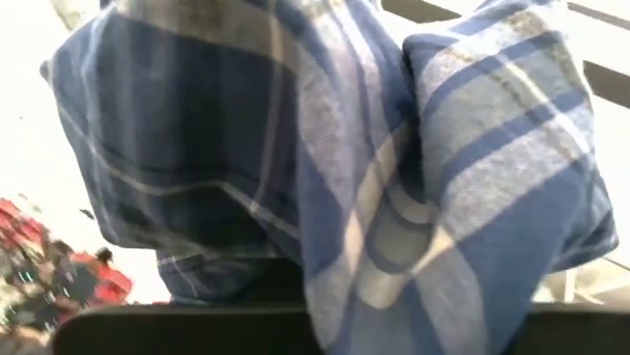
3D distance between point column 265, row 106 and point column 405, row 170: 33 millimetres
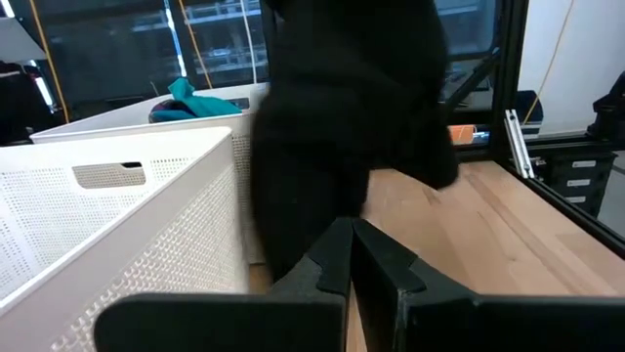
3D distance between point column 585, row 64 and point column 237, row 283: 3543 millimetres
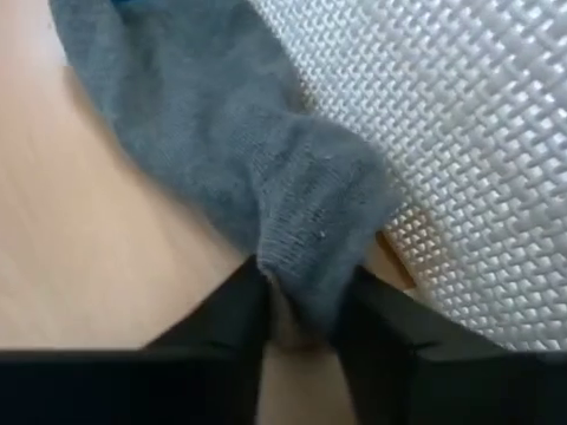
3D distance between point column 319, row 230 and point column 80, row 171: 72 millimetres
